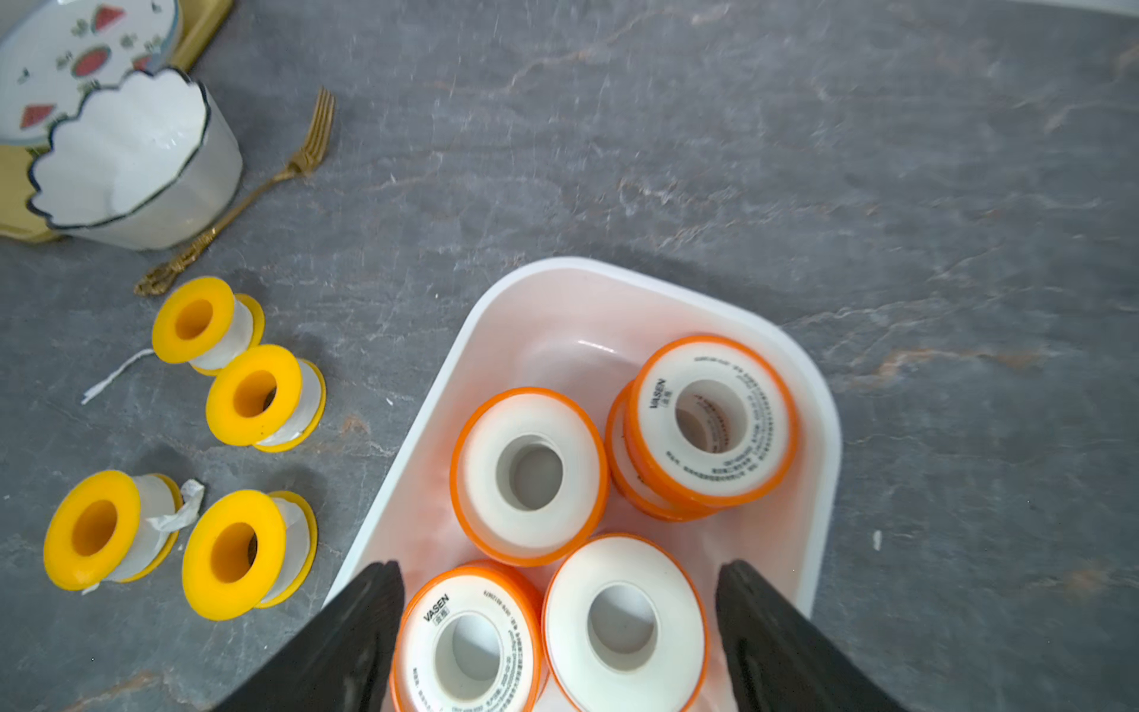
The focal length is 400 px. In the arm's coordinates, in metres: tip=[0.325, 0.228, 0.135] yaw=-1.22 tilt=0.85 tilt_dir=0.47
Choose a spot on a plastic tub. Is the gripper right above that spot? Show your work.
Plastic tub: pixel (571, 320)
Going straight down, the gripper lands at: (587, 555)
Gap right in the image ~ -0.006 m
Gap up in the image ~ 0.111 m
Image right, in the arm's axes = (cos(yaw), sin(yaw)) = (cos(-1.22), sin(-1.22)) = (0.344, -0.939)
Image up, in the arm's axes = (-sin(yaw), cos(yaw)) = (0.939, 0.344)
Move = gap right * image right + gap up * image up = -0.006 * (0.344, -0.939) + 0.111 * (0.939, 0.344) = (0.102, 0.044) m
New position = tip + move = (0.325, 0.228) + (0.102, 0.044) = (0.427, 0.272) m
Length of the move = sqrt(0.102**2 + 0.044**2) = 0.111 m
Lined up (within 0.02 m)? 0.111 >= 0.02, so no
